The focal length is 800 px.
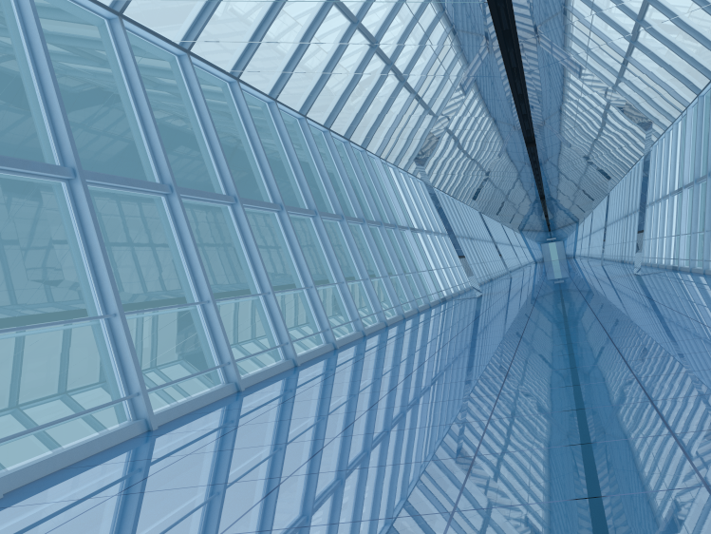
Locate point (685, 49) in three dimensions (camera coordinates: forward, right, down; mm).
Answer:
(14153, 6102, -3805)

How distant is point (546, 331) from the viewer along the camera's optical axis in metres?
11.1

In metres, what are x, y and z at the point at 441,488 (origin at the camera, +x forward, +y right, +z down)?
(4.14, 0.40, 0.95)

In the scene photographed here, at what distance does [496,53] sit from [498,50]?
170mm

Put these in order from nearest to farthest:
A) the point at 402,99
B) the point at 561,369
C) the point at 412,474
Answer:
the point at 412,474, the point at 561,369, the point at 402,99

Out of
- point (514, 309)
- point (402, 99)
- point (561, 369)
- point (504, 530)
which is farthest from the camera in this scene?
point (514, 309)

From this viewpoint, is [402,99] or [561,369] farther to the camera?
[402,99]

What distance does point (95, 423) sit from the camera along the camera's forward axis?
1477 inches

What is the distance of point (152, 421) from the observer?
7524 mm

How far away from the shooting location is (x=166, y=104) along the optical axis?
36.5 m

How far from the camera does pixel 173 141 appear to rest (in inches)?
1390

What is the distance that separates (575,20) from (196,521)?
7.70m

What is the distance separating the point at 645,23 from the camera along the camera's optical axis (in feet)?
36.5

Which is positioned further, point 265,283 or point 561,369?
point 265,283

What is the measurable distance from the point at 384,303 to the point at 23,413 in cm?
1906

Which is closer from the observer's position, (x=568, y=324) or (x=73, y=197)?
(x=73, y=197)

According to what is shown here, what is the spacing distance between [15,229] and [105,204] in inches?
258

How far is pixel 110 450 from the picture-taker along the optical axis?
6.77m

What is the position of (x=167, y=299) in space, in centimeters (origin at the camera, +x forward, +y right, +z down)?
(3346, -721, 107)

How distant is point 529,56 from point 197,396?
6.03 m

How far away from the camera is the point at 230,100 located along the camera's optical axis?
1364 inches

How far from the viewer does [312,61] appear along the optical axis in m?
11.8

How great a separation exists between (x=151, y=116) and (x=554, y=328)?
5.90m
